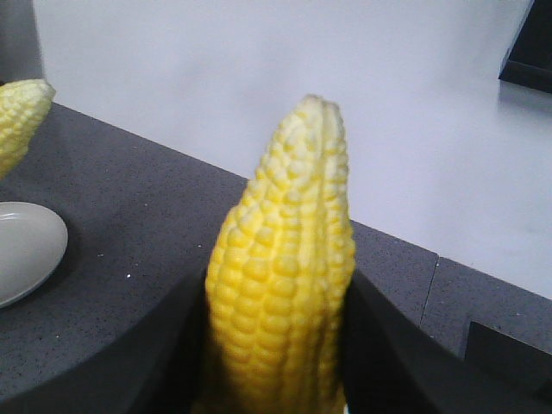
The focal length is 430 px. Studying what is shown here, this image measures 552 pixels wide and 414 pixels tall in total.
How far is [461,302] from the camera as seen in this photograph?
61.5 centimetres

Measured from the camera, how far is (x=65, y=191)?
716 millimetres

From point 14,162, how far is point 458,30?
1.579 ft

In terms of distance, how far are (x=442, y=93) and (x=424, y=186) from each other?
143 mm

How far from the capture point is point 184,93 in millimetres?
748

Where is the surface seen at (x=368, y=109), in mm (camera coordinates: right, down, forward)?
(124, -122, 609)

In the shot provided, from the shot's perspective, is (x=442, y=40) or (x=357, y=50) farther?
(x=357, y=50)

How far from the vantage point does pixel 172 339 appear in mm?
79

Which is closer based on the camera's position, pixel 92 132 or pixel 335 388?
pixel 335 388

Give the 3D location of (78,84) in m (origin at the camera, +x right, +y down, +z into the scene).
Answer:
(-0.405, -0.223, 0.859)

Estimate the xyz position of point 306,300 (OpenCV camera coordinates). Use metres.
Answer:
(0.006, 0.023, 0.094)

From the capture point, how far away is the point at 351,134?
2.098 feet

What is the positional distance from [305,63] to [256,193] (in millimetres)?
552

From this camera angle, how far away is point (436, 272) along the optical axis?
0.654 m

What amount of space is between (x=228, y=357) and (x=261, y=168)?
4.5 cm

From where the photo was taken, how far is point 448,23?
51.1 cm

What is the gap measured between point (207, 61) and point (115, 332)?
42.7cm

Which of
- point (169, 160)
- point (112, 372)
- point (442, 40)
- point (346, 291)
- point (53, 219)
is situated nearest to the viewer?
point (112, 372)

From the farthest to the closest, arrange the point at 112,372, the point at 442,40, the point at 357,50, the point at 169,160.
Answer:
the point at 169,160 > the point at 357,50 > the point at 442,40 > the point at 112,372

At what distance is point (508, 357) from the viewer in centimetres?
55.0

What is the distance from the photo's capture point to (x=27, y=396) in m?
0.063

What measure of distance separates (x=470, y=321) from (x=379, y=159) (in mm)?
256

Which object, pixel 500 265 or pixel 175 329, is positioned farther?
pixel 500 265
